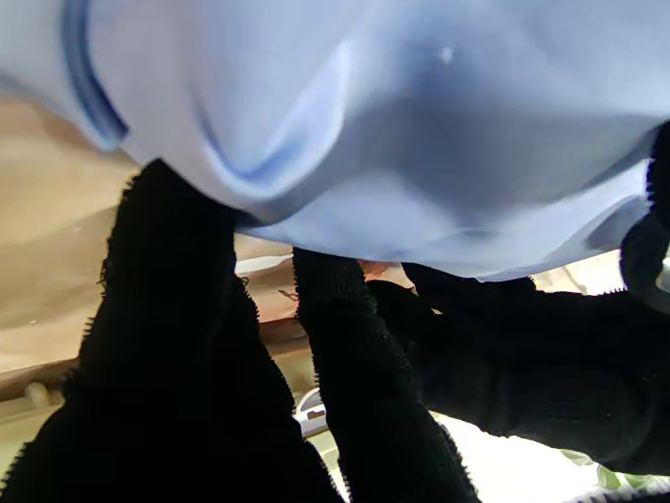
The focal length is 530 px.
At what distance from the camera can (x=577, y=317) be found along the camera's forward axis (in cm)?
20.8

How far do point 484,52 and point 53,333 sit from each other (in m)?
0.164

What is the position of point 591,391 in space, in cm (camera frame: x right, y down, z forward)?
(8.8, 4.8, 19.4)

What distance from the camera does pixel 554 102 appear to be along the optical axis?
0.255 ft

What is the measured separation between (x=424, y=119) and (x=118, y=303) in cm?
5.7

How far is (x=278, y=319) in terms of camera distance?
25.7cm

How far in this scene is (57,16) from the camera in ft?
0.214

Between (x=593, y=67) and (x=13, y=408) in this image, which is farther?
(x=13, y=408)

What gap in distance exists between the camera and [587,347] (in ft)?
0.660

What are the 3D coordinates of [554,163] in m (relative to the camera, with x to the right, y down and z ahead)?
(0.034, -0.014, 0.087)

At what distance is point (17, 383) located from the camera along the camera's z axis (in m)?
0.194

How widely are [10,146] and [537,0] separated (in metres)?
0.096

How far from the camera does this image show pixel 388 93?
7.6 centimetres

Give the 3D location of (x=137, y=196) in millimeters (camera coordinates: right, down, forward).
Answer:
(-37, -10, 95)

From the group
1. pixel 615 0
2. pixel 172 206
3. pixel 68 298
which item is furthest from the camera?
pixel 68 298

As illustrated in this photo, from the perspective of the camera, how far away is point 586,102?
0.077m

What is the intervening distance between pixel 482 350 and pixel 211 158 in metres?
0.153

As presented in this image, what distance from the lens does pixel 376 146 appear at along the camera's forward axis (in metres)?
0.085

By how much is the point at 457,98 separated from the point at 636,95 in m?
0.023

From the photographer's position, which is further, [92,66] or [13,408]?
[13,408]

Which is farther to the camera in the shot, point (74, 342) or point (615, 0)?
point (74, 342)

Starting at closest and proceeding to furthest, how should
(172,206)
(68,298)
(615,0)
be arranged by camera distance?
(615,0), (172,206), (68,298)

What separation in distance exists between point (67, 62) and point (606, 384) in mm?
195
